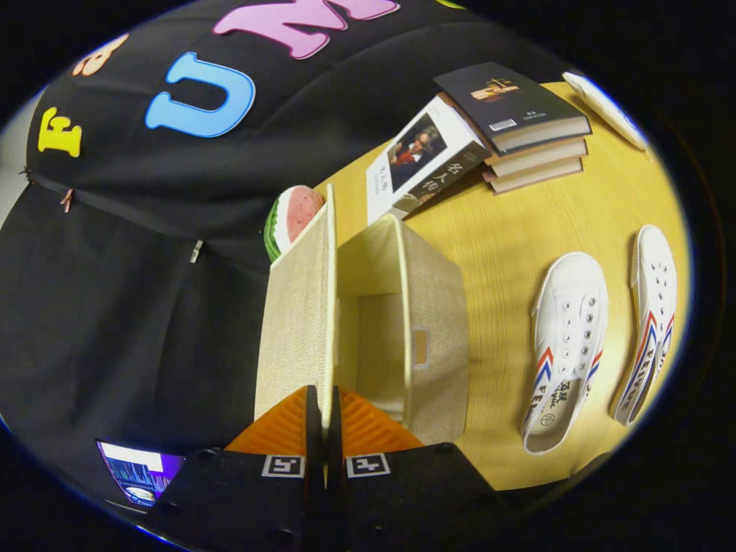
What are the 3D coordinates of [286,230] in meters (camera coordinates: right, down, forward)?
(-0.176, -0.116, 0.527)

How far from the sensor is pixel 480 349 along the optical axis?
0.297 m

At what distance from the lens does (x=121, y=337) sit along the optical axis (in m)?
0.582

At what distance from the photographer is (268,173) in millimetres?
704

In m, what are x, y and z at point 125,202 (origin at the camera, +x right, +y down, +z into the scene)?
(-0.969, -0.377, 0.637)

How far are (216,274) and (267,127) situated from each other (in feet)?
2.474

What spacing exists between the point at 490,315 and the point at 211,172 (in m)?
0.874

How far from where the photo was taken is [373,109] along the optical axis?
534mm

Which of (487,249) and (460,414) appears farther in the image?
(487,249)

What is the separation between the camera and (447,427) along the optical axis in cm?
20.9

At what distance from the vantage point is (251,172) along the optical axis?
2.252ft

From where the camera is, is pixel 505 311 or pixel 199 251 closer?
pixel 505 311

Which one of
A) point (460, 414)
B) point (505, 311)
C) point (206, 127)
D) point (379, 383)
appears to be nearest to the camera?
point (460, 414)

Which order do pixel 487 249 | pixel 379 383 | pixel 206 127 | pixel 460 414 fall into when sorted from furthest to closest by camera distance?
pixel 206 127 > pixel 379 383 > pixel 487 249 > pixel 460 414

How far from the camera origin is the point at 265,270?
1140mm

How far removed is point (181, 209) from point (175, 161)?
0.269 meters

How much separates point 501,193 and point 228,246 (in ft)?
3.504

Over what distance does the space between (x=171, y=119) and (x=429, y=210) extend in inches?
30.27

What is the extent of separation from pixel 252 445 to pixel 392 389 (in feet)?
1.096

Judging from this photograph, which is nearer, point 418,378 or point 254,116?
point 418,378

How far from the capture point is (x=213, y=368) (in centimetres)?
83.6

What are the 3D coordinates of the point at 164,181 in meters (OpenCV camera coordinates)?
(-0.700, -0.407, 0.625)

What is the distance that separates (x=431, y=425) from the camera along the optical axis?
0.183 meters
